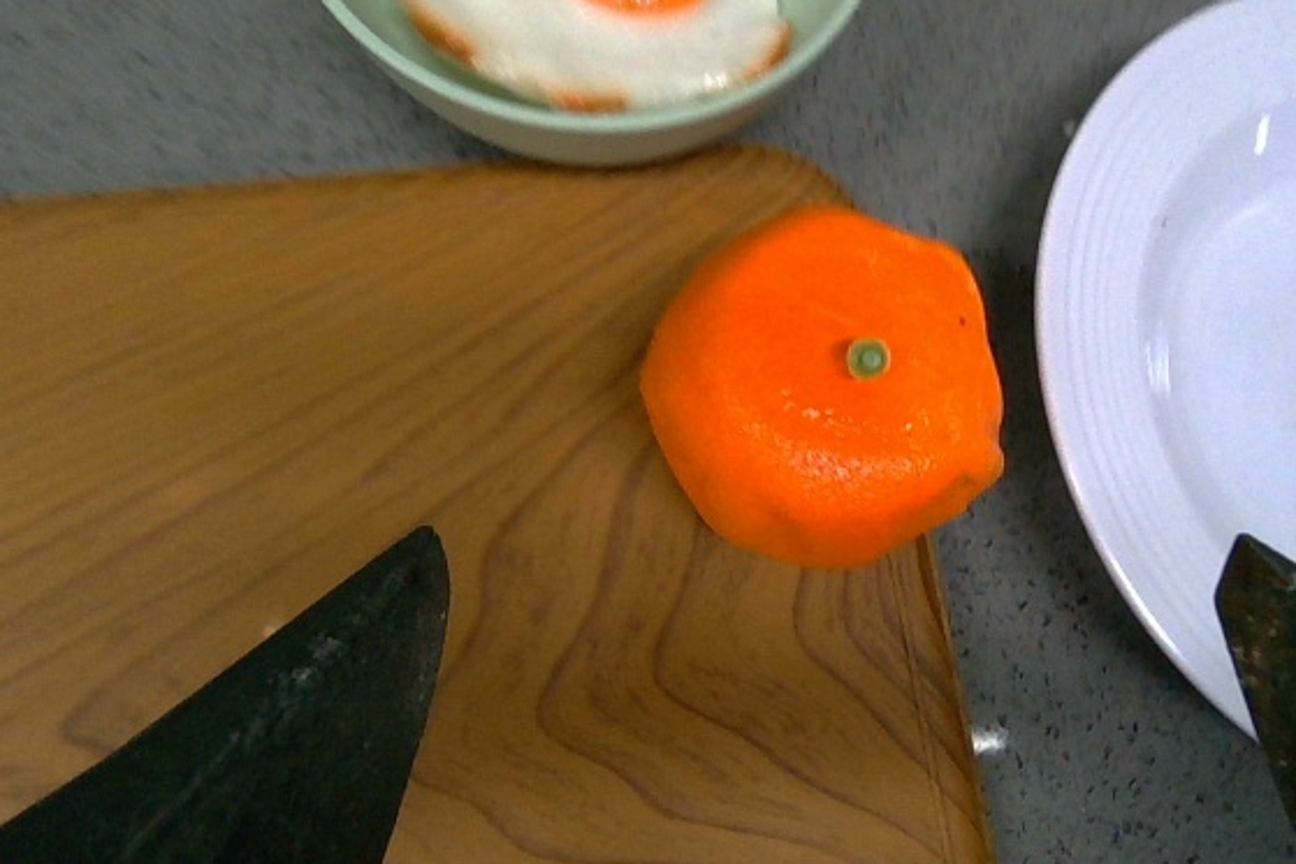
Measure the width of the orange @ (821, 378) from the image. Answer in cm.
6.8 cm
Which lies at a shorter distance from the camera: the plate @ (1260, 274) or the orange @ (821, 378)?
the orange
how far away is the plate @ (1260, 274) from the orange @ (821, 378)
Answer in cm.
16.1 cm
